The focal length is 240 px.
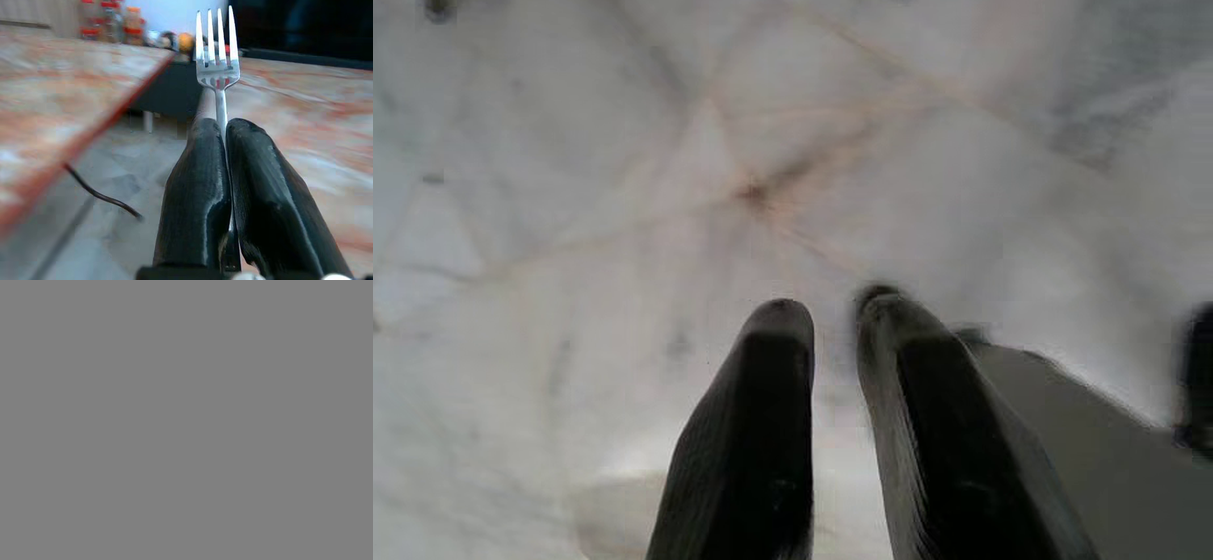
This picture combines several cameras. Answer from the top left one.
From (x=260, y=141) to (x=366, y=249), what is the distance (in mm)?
194

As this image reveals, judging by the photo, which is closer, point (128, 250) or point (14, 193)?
point (14, 193)

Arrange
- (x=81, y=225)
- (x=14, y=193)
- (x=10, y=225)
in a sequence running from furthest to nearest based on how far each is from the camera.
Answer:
(x=81, y=225)
(x=14, y=193)
(x=10, y=225)

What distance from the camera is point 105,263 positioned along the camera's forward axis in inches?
32.65

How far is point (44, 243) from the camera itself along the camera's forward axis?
2.876 feet

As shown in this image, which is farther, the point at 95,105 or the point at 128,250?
the point at 128,250

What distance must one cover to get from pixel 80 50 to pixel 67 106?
0.54 m

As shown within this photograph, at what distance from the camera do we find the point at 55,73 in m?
0.58

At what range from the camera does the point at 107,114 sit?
391 millimetres

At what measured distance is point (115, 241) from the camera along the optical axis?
89.5cm

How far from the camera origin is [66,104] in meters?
0.41

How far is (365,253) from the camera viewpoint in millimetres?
188

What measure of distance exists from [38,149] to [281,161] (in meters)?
0.30

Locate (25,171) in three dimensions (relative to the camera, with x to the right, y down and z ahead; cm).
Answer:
(-17.2, 3.8, 25.0)

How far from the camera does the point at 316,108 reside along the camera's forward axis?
48.5 cm

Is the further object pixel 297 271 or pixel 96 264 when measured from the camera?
pixel 96 264

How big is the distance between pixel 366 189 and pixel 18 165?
38.6 cm

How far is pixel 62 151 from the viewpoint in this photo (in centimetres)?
28.9

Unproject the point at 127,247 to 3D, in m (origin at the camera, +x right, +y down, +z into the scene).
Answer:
(-0.221, 0.418, 0.879)

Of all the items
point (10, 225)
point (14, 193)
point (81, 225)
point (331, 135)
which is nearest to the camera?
point (10, 225)

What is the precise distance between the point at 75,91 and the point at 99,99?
0.225 ft

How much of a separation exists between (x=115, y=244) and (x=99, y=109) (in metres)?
0.67

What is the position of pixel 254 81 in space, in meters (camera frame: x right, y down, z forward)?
(0.185, -0.147, 0.637)
